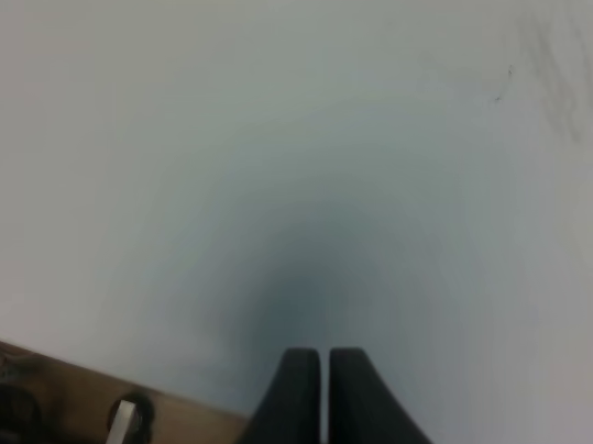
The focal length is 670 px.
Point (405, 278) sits 30.7 cm from the camera.
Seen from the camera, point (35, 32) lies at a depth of 31.0 cm.
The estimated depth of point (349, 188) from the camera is 31.1 cm.
